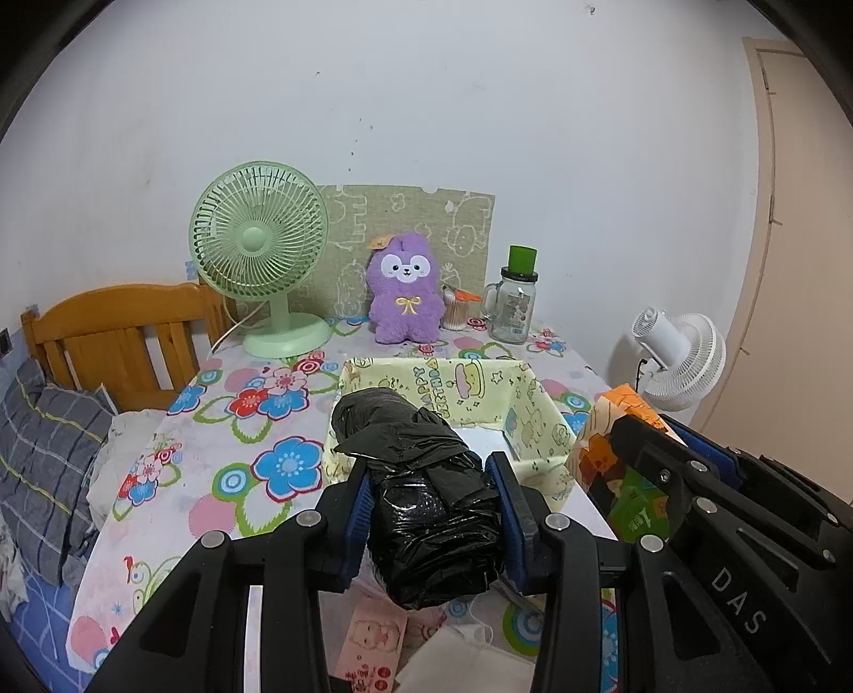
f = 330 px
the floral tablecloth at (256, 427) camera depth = 364 millimetres
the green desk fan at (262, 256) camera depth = 394 millimetres
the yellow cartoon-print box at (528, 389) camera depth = 325 millimetres
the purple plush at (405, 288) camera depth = 566 millimetres
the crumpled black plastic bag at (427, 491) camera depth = 93 millimetres
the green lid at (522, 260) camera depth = 556 millimetres
